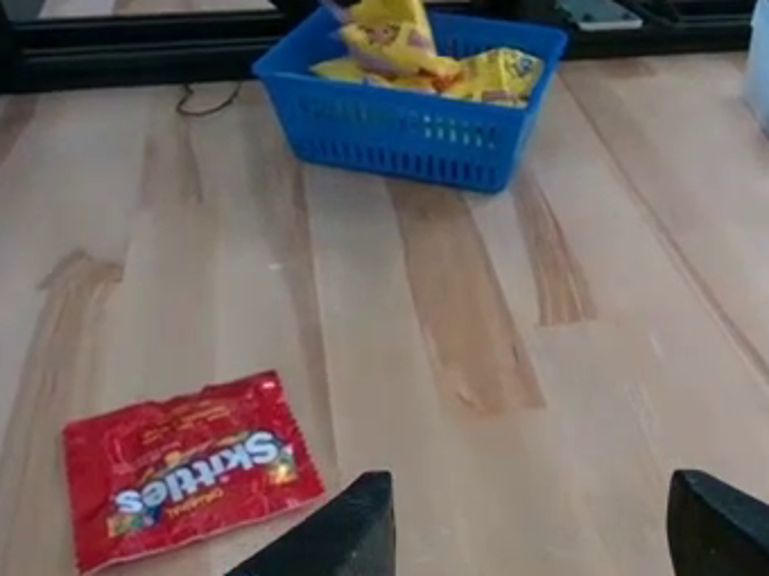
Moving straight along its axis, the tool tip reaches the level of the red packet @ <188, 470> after 142 millimetres.
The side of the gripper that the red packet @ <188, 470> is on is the left.
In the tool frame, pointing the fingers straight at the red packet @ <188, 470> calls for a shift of 117 millimetres to the left and 66 millimetres down.
